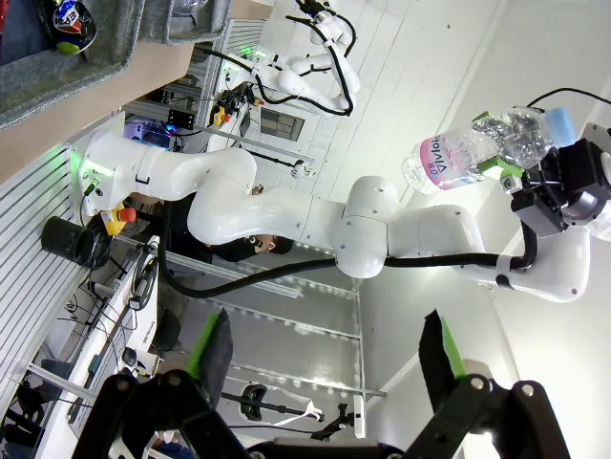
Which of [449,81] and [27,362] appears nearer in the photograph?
[27,362]

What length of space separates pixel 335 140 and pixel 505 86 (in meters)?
1.699

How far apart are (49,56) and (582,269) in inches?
30.08

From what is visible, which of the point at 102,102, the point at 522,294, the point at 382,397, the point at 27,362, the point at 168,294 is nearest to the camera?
the point at 102,102

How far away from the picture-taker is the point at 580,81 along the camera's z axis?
145.5 centimetres

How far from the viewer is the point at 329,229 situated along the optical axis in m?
0.702

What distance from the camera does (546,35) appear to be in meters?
1.788

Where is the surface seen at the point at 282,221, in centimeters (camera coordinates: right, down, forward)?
(-5.5, -2.6, 70.3)

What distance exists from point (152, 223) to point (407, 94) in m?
2.540

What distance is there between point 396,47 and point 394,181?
137.3 cm

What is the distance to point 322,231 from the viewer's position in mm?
707

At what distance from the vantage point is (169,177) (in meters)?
0.701

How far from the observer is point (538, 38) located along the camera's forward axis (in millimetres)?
1873

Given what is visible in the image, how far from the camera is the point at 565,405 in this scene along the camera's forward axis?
3.637 feet

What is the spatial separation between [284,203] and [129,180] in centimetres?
35.2

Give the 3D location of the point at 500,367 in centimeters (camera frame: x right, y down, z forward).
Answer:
(105.5, 73.5, 161.3)

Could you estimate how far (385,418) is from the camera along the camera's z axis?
2542 mm

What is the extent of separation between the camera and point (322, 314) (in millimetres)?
3525

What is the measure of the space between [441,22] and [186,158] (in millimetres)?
2960

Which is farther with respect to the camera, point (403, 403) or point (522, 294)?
point (403, 403)

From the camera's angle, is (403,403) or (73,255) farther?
(403,403)

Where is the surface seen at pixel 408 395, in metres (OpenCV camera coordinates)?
(0.753, 1.227, 2.378)

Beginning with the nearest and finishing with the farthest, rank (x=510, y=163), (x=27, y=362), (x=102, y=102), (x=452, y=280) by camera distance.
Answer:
(x=510, y=163), (x=102, y=102), (x=27, y=362), (x=452, y=280)
